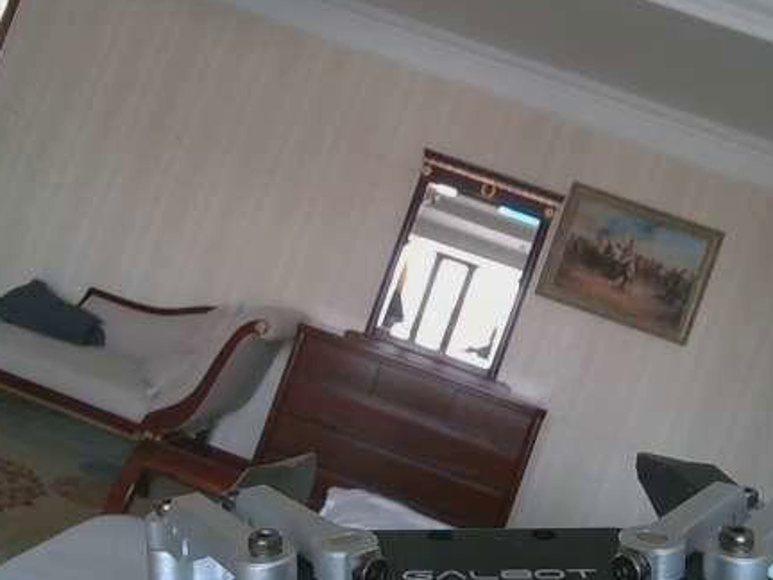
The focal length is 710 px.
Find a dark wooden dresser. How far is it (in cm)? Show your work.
Position in the image: (403, 425)
Edge pixels: (275, 392), (519, 481)
Size in the image = √((519 - 275)² + (481 - 392)²) = 260 px
Real size ≈ 112.7 cm
Distance from the camera = focal length × real size / size in the image = 710 × 112.7 / 260 = 307.8 cm
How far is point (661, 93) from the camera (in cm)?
335.3
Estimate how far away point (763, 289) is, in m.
3.506
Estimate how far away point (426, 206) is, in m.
3.516
